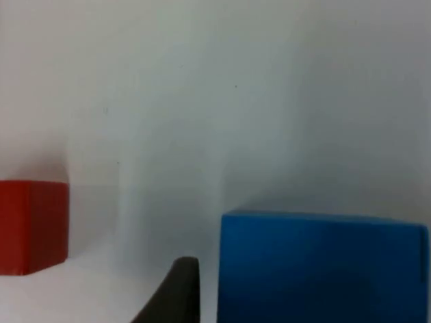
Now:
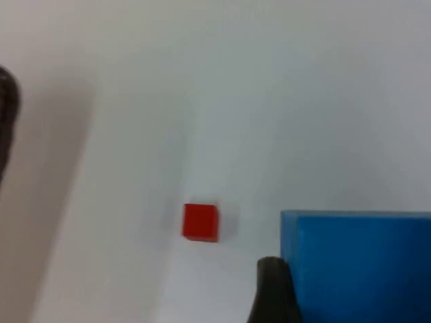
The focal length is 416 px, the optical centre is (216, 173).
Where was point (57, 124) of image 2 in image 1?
out of view
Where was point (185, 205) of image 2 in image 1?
out of view
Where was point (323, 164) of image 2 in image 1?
[319, 40]
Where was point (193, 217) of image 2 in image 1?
out of view
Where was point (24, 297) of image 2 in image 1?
out of view
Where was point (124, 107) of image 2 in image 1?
out of view
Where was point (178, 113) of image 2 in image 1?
out of view
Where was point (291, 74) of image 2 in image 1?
out of view
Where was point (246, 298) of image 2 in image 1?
out of view
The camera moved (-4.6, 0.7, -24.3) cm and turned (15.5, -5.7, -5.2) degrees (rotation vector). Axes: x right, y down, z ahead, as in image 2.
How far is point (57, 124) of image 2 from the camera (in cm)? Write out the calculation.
Same point in image 1: out of view, so can't triangulate
Depth by eye ≈ 46.7 cm
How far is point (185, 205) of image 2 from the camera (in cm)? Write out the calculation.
Same point in image 1: out of view, so can't triangulate
Depth by eye ≈ 38.1 cm
